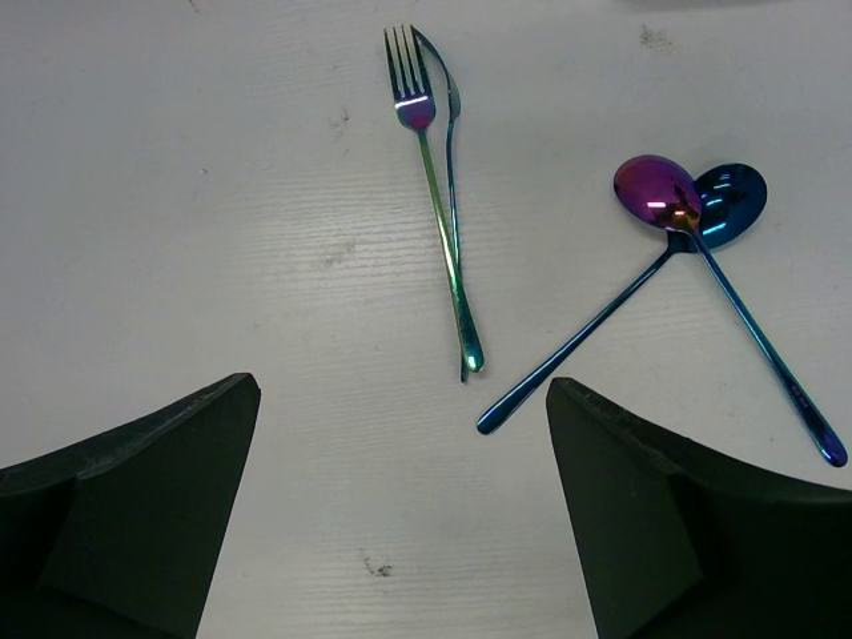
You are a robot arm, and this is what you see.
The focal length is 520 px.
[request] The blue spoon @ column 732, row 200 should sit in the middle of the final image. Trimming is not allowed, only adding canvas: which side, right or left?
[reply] right
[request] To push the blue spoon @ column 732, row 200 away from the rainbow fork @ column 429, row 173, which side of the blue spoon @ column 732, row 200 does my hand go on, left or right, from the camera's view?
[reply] left
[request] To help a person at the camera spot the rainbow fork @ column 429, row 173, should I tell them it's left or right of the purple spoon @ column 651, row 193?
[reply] left
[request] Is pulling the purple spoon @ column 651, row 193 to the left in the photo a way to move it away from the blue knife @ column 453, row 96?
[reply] no
